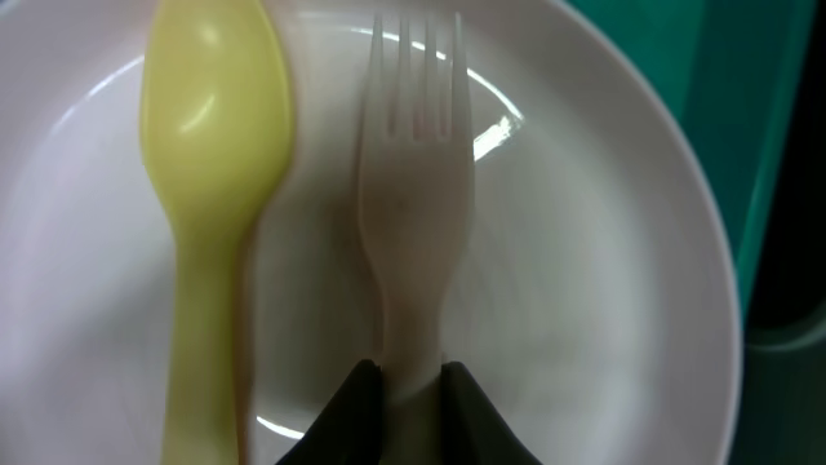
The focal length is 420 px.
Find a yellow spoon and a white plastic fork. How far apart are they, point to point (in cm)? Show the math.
Yellow spoon: pixel (216, 101), depth ≈ 9.2 cm
White plastic fork: pixel (417, 162), depth ≈ 9.8 cm
Offset across the image ≈ 4.6 cm
Depth offset = 9.8 - 9.2 = 0.6 cm
Total distance = sqrt(offset across the image^2 + depth offset^2) = sqrt(4.6^2 + 0.6^2) = 4.6 cm
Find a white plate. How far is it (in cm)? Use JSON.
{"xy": [591, 335], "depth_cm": 10.7}
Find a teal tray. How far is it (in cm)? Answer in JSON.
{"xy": [715, 51], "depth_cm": 10.5}
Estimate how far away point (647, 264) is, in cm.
10.2
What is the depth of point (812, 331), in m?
0.091
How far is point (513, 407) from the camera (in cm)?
10.8
